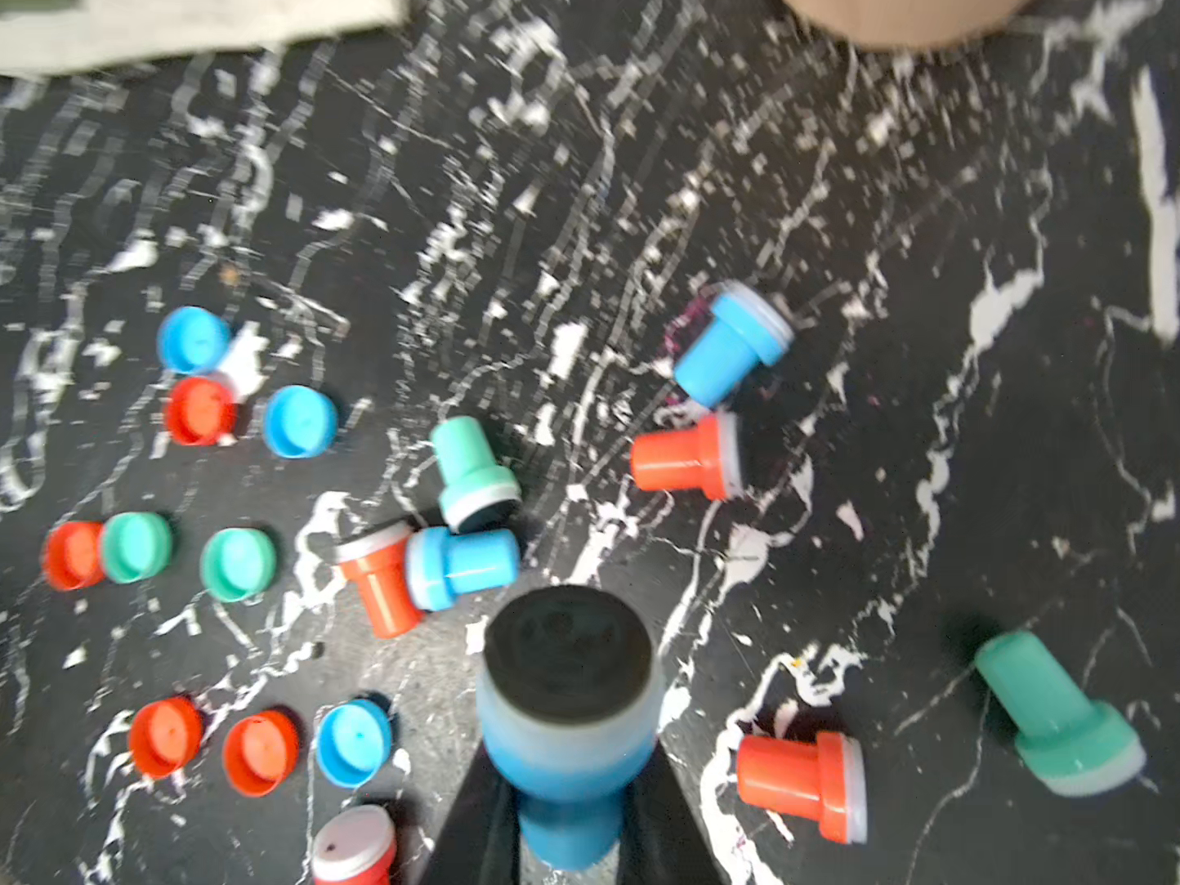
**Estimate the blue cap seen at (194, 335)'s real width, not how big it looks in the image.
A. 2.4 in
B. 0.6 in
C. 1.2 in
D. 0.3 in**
C

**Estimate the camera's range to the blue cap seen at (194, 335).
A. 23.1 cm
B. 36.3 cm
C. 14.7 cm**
A

